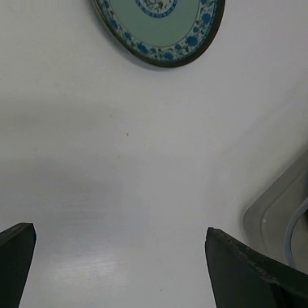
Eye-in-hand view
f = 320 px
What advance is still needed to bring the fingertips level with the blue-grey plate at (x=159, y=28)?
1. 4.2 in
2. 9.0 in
2
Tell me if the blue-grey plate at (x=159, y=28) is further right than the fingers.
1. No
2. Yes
2
